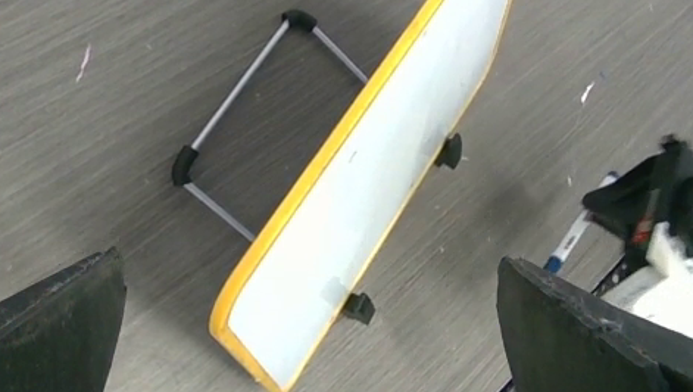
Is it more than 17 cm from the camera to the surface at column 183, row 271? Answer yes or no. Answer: yes
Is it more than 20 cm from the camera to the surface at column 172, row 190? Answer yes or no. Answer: yes
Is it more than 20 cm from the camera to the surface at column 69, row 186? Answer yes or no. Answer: yes
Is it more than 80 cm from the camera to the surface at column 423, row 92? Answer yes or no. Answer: no
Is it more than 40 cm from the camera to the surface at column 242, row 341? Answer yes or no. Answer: no
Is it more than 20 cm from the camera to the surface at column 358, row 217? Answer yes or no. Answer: yes
